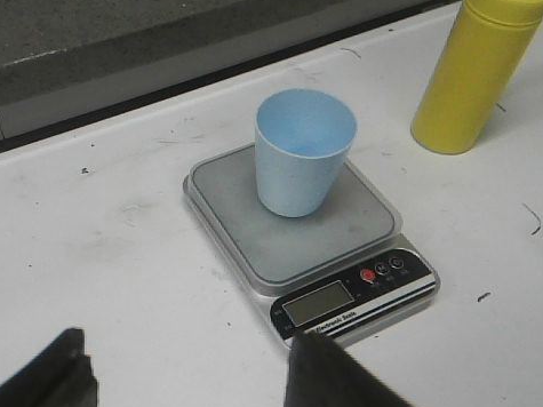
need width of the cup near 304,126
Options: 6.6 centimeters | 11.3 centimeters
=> 6.6 centimeters
